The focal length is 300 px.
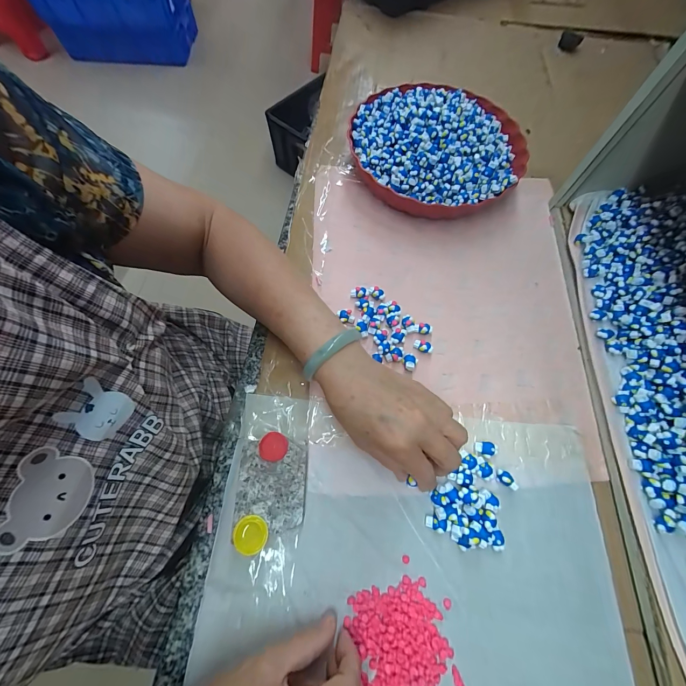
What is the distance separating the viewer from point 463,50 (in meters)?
0.704

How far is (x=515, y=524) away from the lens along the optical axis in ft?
0.943

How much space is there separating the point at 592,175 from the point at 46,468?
0.617m

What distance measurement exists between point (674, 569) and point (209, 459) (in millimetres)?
447

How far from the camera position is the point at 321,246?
40.0cm

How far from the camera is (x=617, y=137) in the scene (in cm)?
35.6

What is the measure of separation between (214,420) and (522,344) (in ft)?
1.203

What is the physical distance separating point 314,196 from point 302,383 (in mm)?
276

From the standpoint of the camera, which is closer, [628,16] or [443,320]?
[443,320]

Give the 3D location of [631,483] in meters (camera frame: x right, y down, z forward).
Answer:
(0.277, 0.135, 0.292)

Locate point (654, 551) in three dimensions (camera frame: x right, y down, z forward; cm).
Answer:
(27.8, 18.6, 27.2)

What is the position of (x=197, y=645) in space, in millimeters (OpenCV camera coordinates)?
(-119, 249, 250)

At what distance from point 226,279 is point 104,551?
245mm

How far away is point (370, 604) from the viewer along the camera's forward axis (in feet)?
0.847

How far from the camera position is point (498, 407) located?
13.01 inches

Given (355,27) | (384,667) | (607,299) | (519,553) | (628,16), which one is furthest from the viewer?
(628,16)

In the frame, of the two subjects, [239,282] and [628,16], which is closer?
[239,282]

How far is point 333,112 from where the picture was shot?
53.8cm

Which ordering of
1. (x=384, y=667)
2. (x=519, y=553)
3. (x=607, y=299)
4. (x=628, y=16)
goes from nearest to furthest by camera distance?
(x=384, y=667), (x=519, y=553), (x=607, y=299), (x=628, y=16)

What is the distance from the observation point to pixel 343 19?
66.6 centimetres

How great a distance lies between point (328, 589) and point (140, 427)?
20.8 cm

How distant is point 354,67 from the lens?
0.587 metres

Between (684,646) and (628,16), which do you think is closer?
(684,646)
